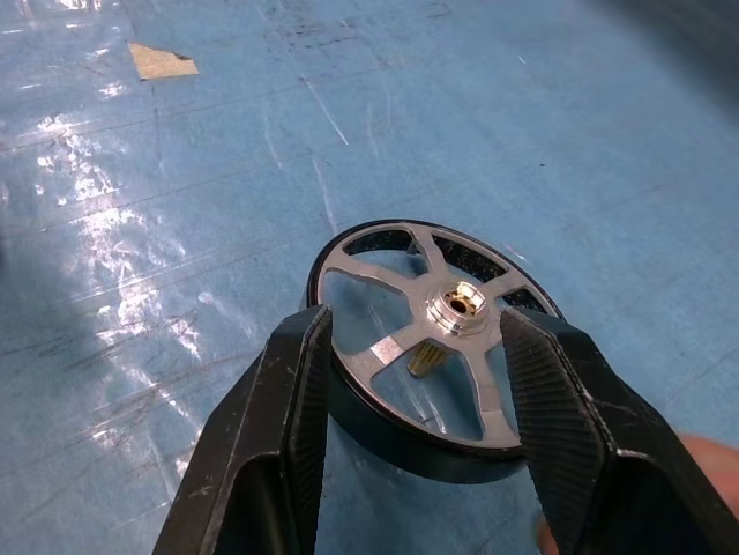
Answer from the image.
How far away does point (370, 119) sit from the point where this was shot? 21.0 centimeters.
Estimate how far from the lens point (731, 333) is. 18.1 centimeters.
the depth at point (521, 335)? 9.3 centimeters.
is point (445, 108) behind point (687, 313) depth-wise
Reply YES or NO. YES.
Tell me how far into the scene point (77, 291) sits, measured from the camera. 14.4 centimeters.
Report the depth value at point (440, 259). 14.7 centimeters.
